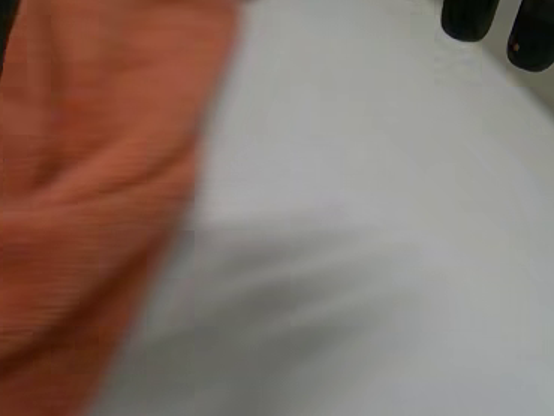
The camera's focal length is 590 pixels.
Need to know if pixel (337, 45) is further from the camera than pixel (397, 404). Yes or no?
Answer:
Yes.
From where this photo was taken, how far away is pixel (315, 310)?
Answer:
278 mm.
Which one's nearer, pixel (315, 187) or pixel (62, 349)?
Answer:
Pixel (62, 349).
